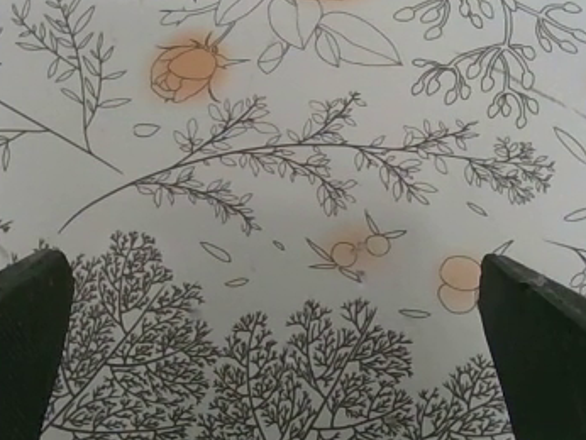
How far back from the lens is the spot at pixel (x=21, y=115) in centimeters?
18.0
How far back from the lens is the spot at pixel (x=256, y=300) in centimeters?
17.2
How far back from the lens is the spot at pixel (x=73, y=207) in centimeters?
17.5
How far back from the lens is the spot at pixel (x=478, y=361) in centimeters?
17.0
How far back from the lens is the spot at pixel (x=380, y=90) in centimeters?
18.4
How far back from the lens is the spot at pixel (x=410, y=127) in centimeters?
18.2
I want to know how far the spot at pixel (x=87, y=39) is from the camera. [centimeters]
18.5
